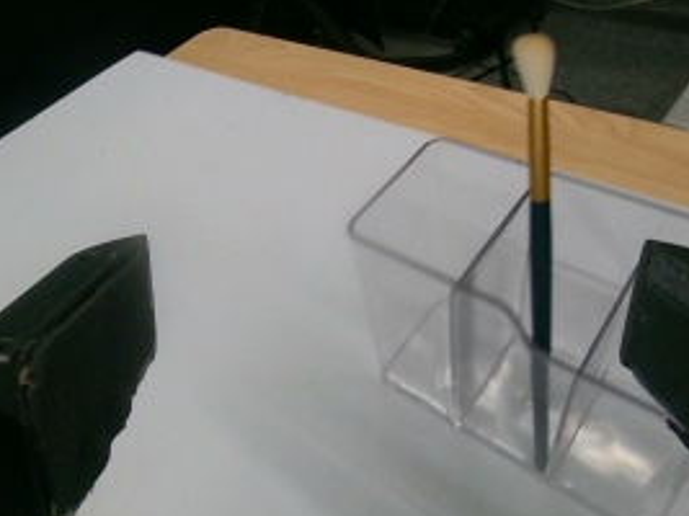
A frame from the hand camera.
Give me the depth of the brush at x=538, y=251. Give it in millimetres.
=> I'd say 198mm.
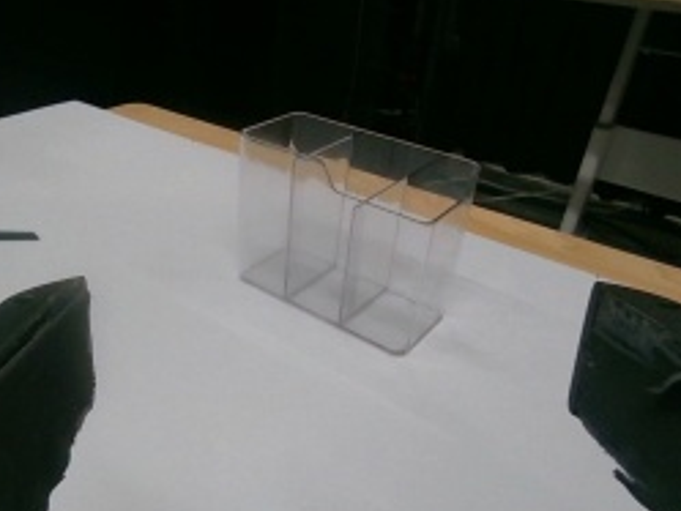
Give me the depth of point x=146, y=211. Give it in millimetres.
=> I'd say 466mm.
